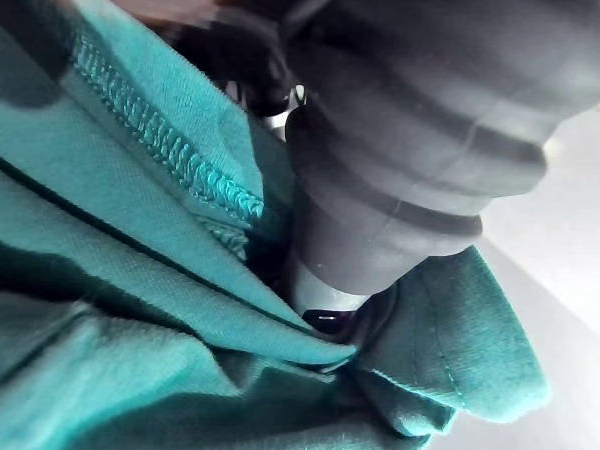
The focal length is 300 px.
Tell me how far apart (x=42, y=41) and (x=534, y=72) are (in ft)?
0.330

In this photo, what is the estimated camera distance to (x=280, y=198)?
86 millimetres

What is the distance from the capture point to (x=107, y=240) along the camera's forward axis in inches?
2.39

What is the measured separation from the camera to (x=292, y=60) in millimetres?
54

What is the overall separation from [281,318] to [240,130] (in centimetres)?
4.9

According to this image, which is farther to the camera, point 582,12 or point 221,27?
point 221,27

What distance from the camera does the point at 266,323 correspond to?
7.0 centimetres

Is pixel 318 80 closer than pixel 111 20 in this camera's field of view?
Yes

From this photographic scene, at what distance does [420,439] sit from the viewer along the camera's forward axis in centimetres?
8.1

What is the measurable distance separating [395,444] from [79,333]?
0.257ft

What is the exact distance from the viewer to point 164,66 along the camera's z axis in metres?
0.075

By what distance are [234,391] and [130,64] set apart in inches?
3.14

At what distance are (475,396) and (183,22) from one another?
0.402ft

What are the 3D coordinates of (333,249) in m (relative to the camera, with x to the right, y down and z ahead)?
(0.007, 0.005, 0.062)

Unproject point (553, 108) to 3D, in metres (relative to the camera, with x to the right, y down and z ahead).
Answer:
(0.035, -0.016, 0.041)

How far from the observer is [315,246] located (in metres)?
0.065

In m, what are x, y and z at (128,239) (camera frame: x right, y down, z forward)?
(-0.035, 0.003, 0.064)

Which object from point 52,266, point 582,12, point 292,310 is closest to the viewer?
point 582,12

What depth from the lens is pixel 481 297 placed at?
6.7cm

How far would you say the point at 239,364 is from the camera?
71 millimetres

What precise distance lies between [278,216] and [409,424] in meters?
0.064

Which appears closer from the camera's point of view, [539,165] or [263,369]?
[539,165]

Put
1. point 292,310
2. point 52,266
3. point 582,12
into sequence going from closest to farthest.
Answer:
1. point 582,12
2. point 52,266
3. point 292,310
